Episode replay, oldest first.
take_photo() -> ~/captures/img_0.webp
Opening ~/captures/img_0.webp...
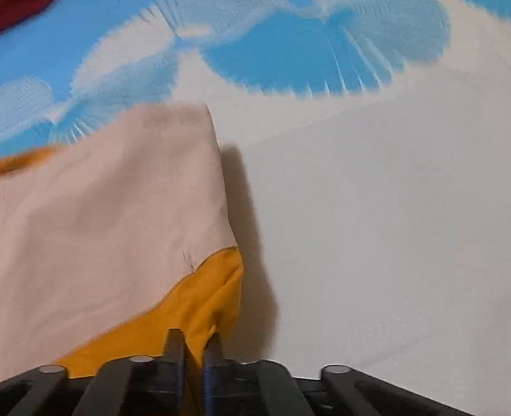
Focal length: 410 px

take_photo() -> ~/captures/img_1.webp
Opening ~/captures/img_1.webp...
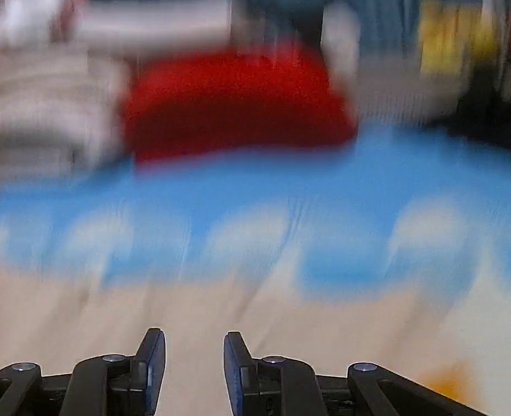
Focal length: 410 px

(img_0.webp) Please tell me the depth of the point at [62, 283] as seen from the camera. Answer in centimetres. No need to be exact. 18
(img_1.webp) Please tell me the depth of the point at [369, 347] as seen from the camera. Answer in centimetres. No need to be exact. 35
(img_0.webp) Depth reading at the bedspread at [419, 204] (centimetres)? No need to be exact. 22
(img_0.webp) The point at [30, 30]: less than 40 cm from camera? no
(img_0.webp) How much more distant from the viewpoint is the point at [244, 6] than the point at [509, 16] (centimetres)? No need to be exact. 10
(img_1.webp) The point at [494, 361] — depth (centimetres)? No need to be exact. 36
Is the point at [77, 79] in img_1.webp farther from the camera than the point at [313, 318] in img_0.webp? yes
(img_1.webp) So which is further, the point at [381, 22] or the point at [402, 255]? point at [381, 22]
